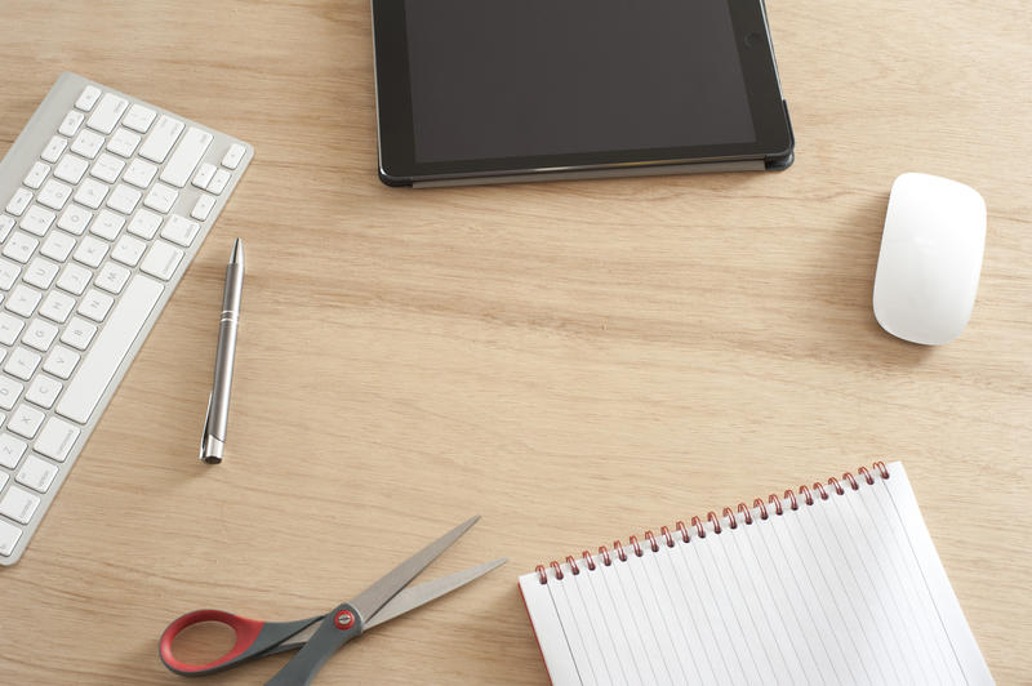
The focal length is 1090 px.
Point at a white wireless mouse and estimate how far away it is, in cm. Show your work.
Location: (929, 258)
Opposite edges: (919, 342), (939, 177)
Size in pixels = √((939 - 919)² + (342 - 177)²) = 166 px
Physical size ≈ 10.8 cm
Depth = focal length × physical size / size in pixels = 1090 × 10.8 / 166 = 70.9 cm
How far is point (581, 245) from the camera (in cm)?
73.8
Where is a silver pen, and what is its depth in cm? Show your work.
Location: (223, 362)
Opposite edges: (210, 463), (239, 239)
Size in pixels = √((239 - 210)² + (463 - 239)²) = 226 px
Physical size ≈ 14.1 cm
Depth = focal length × physical size / size in pixels = 1090 × 14.1 / 226 = 68.0 cm
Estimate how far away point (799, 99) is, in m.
0.780
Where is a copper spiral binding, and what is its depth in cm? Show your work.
Location: (717, 522)
Opposite edges: (537, 574), (888, 468)
Size in pixels = √((888 - 537)² + (574 - 468)²) = 367 px
Physical size ≈ 22.2 cm
Depth = focal length × physical size / size in pixels = 1090 × 22.2 / 367 = 65.9 cm
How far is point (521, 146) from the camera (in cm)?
74.1
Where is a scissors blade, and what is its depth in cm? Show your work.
Location: (430, 592)
Opposite edges: (365, 623), (506, 557)
Size in pixels = √((506 - 365)² + (623 - 557)²) = 156 px
Physical size ≈ 9.1 cm
Depth = focal length × physical size / size in pixels = 1090 × 9.1 / 156 = 63.6 cm
